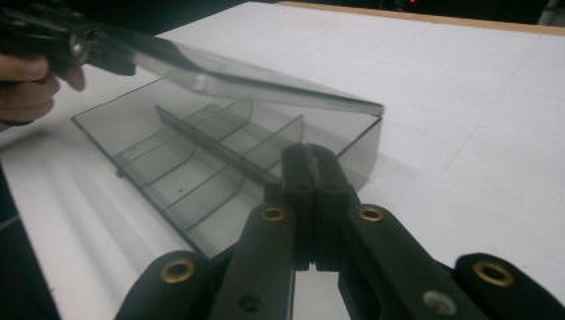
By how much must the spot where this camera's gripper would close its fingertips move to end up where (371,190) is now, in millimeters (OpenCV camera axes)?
(48, 10, 71)

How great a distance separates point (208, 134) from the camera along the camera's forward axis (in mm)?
252

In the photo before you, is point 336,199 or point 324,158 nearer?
point 336,199

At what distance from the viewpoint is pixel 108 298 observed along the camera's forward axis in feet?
0.49

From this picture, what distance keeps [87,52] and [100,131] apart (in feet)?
0.32

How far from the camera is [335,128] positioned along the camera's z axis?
239mm

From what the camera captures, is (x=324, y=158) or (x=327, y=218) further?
(x=324, y=158)

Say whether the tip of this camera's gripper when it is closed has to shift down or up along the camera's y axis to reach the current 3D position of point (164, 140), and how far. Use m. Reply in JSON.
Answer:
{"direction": "up", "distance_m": 0.026}

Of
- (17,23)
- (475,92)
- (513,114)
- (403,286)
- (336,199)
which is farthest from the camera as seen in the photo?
(475,92)

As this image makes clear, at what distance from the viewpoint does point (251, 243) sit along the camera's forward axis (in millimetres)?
63

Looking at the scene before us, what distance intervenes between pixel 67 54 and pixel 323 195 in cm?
21.8

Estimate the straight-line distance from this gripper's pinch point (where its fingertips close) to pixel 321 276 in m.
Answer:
0.06

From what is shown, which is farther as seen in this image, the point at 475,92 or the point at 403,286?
the point at 475,92

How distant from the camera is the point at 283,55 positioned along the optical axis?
371mm

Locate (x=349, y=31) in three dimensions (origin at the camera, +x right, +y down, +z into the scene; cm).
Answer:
(9.8, -18.5, 41.2)

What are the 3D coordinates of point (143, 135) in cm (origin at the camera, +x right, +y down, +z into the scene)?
(-12.7, -2.3, 26.4)

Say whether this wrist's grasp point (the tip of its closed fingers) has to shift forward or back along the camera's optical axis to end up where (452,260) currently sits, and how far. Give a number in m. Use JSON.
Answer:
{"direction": "forward", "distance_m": 0.031}

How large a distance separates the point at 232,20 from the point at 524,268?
0.53 m

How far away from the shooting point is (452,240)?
0.15 meters

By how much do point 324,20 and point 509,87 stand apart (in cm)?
29.6

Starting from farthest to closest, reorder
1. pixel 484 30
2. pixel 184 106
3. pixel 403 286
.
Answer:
pixel 484 30
pixel 184 106
pixel 403 286

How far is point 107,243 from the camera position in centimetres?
17.6

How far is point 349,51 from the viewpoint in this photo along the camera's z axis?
14.07 inches

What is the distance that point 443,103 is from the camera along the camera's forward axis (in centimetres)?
24.8

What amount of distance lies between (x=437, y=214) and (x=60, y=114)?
1.209 ft

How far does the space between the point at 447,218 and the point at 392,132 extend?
84 millimetres

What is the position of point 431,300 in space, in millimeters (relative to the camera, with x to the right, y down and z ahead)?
(25, 23, 47)
